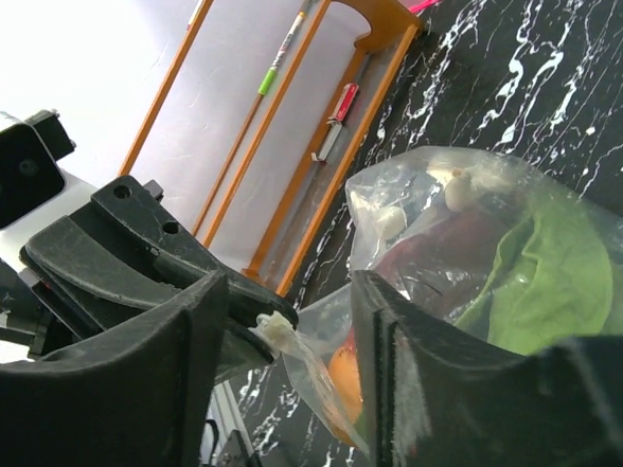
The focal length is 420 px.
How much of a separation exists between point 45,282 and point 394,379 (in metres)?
0.173

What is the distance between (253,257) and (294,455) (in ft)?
1.297

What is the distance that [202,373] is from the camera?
0.108m

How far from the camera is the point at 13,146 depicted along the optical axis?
188 mm

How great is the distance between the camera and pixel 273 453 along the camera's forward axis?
0.507 metres

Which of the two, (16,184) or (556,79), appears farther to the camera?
(556,79)

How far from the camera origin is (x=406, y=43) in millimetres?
615

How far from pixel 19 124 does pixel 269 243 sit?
61.0 cm

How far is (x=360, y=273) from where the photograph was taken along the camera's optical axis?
0.138m

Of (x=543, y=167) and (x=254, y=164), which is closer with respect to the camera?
(x=543, y=167)

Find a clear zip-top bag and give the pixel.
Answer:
[502, 259]

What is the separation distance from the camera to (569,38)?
37.3cm

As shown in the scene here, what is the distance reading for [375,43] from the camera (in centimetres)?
72.5

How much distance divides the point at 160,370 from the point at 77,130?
68.7 cm

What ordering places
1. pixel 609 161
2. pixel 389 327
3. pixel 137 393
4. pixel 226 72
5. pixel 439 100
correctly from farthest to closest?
1. pixel 226 72
2. pixel 439 100
3. pixel 609 161
4. pixel 389 327
5. pixel 137 393

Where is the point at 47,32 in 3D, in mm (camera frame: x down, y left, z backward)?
(-296, 389, -605)

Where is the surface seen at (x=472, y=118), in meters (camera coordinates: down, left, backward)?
(-0.125, -0.174, -0.447)

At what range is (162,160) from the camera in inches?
27.54
